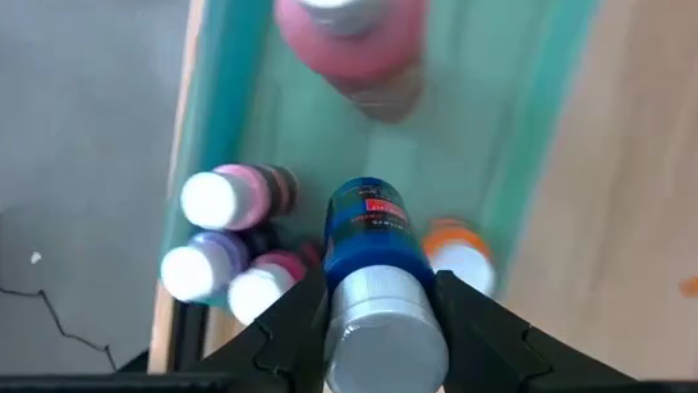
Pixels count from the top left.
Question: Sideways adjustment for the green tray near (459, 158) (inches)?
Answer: 2.4 inches right to line up with the green tray near (459, 158).

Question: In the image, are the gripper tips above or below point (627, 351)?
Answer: In the image, the gripper tips are above point (627, 351).

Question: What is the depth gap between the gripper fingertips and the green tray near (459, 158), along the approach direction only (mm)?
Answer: It's 163 millimeters.

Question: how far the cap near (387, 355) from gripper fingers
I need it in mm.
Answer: Approximately 27 millimeters.

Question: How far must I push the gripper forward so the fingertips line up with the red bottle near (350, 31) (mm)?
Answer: 39 millimeters or so.

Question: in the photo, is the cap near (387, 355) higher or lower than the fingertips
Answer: In the photo, the cap near (387, 355) appears lower than the fingertips.

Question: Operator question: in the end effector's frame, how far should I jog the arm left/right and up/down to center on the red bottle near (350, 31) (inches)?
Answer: To center the red bottle near (350, 31) on the tool axis, the gripper moves 0.3 inches left and 2.7 inches up.

